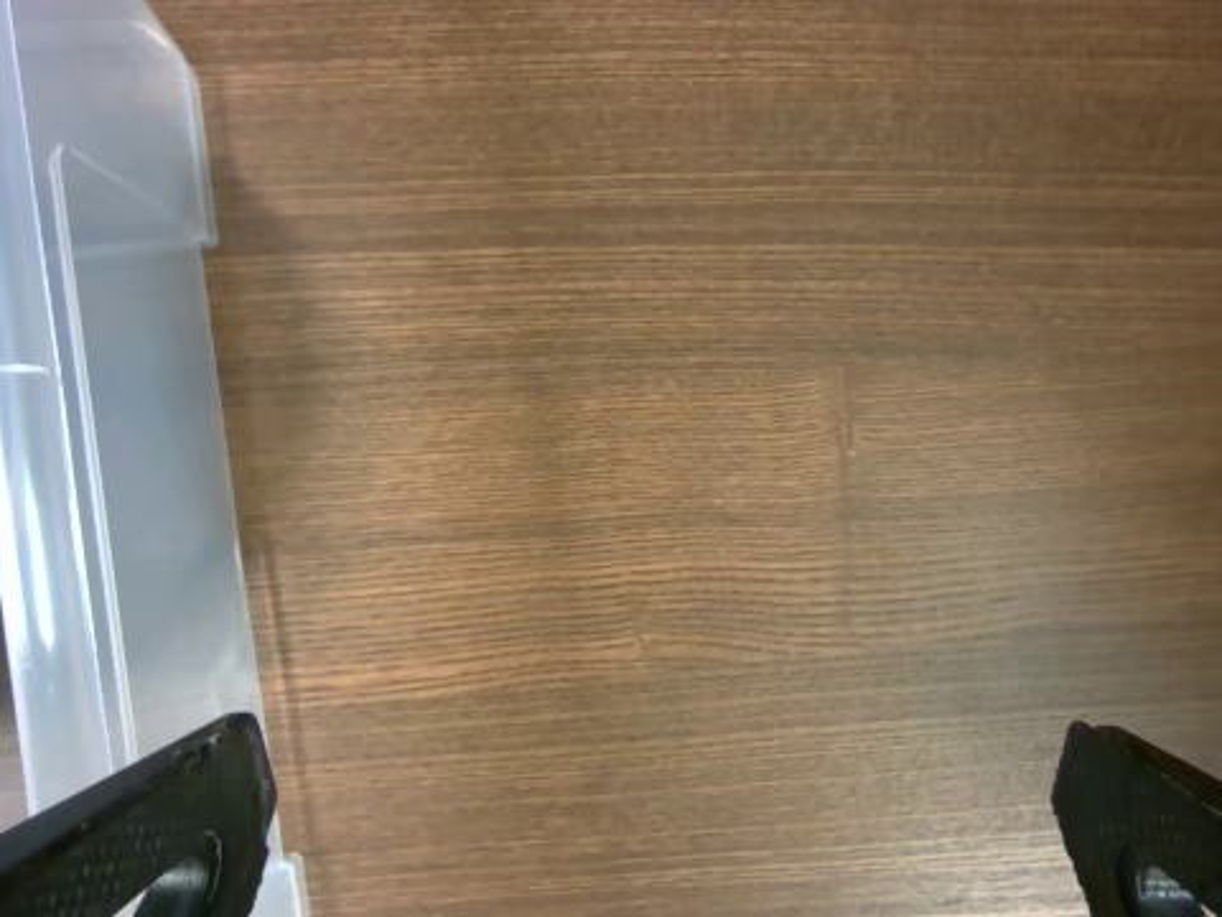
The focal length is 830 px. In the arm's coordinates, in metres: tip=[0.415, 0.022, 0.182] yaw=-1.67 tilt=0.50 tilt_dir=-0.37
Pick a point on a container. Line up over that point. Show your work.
Container: pixel (67, 92)
Going straight down, the gripper lands at: (605, 583)
Error right in the picture ≈ -0.117 m
Error up in the picture ≈ 0.111 m
Picture right, in the arm's axes = (cos(yaw), sin(yaw)) = (cos(-1.67), sin(-1.67)) = (-0.099, -0.995)
Picture up, in the arm's axes = (-sin(yaw), cos(yaw)) = (0.995, -0.099)
Move = error right * picture right + error up * picture up = -0.117 * (-0.099, -0.995) + 0.111 * (0.995, -0.099) = (0.122, 0.105) m
Goal = tip + move = (0.415, 0.022) + (0.122, 0.105) = (0.537, 0.127) m
Distance to move = sqrt(0.122^2 + 0.105^2) = 0.161 m
Lined up before the move (within 0.02 m)? 0.161 >= 0.02, so no
